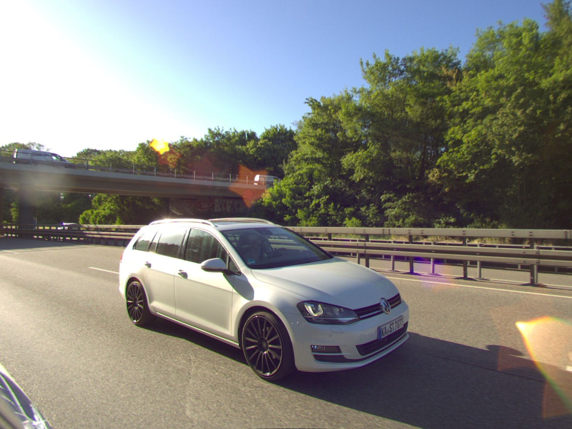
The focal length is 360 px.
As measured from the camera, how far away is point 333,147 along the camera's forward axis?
3270 cm

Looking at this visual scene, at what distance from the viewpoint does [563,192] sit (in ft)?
74.9

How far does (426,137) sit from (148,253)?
78.2 feet

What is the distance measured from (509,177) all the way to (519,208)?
6.55 feet

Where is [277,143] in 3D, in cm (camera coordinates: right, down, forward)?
(-167, -1334, 6930)

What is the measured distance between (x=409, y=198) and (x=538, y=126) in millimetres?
9543

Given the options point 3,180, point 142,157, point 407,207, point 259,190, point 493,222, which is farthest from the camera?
point 142,157

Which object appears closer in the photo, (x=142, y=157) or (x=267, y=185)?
(x=267, y=185)

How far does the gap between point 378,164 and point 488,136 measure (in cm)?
902

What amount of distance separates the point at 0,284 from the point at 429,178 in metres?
25.0

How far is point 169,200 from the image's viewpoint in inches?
2345

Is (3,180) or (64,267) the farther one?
(3,180)

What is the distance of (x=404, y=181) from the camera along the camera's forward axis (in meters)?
28.0

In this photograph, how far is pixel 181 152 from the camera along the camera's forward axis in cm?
6170

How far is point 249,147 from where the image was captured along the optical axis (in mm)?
66693

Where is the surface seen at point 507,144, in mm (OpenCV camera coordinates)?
(12677, -3898, 20111)

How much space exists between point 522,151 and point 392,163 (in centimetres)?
1043

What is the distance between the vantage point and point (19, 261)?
13476 millimetres

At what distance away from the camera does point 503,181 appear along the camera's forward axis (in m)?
22.6

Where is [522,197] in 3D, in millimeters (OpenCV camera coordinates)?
(14817, -1016, 22015)

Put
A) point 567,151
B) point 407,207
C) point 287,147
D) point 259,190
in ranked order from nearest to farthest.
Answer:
point 567,151 → point 407,207 → point 259,190 → point 287,147

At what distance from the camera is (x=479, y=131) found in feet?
70.3

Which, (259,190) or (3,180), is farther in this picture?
(259,190)
